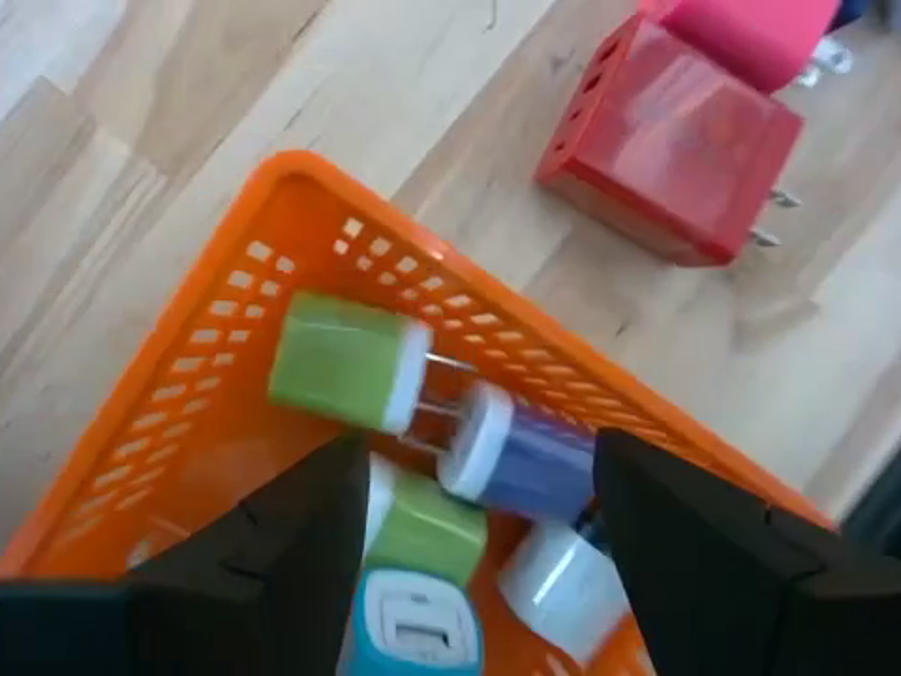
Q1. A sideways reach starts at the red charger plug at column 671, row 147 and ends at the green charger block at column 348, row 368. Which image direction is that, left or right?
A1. Left.

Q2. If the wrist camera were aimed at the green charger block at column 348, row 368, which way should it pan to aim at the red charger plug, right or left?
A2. Right.

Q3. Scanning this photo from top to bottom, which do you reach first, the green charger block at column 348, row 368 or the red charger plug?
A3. The red charger plug.

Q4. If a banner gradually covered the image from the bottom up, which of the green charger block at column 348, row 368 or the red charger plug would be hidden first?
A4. The green charger block.

